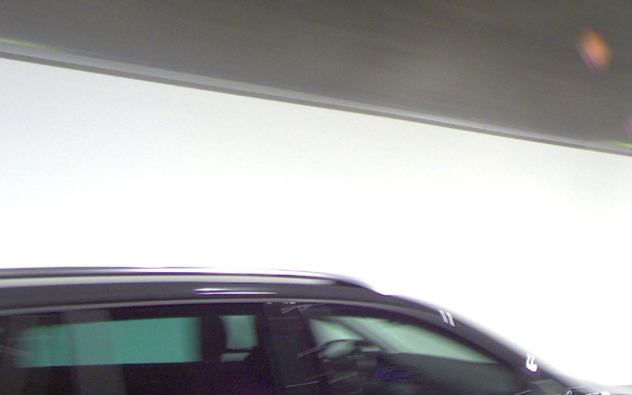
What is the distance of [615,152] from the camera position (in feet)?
27.6

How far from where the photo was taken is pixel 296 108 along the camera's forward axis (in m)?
6.65

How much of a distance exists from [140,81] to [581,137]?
208 inches

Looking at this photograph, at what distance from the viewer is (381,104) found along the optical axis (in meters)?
7.04

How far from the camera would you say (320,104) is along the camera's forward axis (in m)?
6.77

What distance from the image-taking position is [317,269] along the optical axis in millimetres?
6831

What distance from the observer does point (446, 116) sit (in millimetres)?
7379

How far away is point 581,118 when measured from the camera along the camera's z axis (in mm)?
8058

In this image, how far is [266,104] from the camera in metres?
6.53

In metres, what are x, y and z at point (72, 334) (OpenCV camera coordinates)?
(-0.69, 0.38, 1.95)

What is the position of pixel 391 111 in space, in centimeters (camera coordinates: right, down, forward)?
(81, -87, 705)

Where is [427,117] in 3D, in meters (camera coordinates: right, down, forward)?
(1.24, -0.84, 7.21)

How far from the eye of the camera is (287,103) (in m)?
6.61

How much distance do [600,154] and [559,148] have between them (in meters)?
0.73
